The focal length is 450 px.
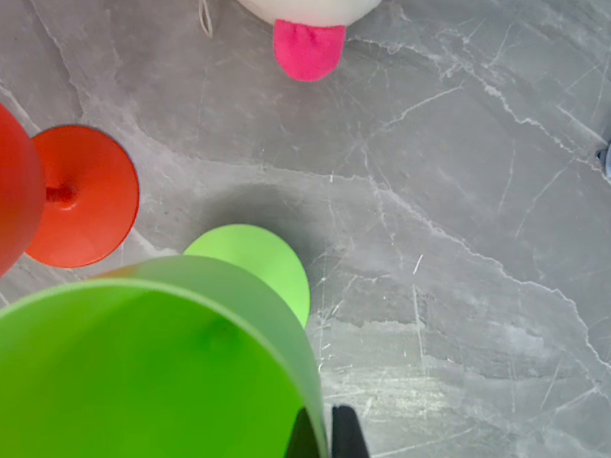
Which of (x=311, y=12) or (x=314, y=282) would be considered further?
(x=314, y=282)

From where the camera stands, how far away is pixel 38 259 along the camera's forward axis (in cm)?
26.5

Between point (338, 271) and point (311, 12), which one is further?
point (338, 271)

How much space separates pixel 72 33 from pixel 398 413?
281 millimetres

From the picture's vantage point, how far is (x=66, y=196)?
255mm

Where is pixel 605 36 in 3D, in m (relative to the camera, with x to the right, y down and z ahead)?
(0.192, -0.115, 0.268)

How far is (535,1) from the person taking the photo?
265 millimetres

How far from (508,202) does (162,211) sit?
0.680ft

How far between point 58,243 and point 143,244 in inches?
1.80

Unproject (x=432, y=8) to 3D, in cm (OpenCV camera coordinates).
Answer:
(7.9, -12.8, 26.3)

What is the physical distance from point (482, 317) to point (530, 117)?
11.9 centimetres

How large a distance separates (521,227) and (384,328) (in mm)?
102

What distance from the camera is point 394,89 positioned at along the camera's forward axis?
266mm

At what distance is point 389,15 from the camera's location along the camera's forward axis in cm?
26.3

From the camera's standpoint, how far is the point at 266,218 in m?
0.27

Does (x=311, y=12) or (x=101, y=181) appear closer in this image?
(x=311, y=12)

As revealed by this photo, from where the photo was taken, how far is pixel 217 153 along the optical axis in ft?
0.87

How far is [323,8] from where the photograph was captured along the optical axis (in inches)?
8.21

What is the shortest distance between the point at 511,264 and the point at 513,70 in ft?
0.37

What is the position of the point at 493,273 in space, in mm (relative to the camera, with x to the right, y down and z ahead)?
(115, 24, 275)

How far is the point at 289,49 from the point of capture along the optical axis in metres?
0.22
